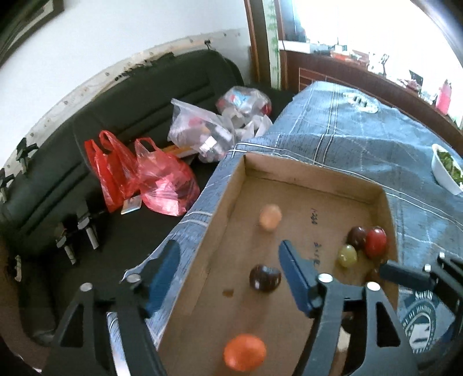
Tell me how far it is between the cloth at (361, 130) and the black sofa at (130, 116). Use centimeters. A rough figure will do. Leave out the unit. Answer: 92
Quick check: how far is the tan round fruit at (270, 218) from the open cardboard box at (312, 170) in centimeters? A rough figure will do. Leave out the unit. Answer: 8
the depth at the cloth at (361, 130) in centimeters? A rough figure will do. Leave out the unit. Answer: 31
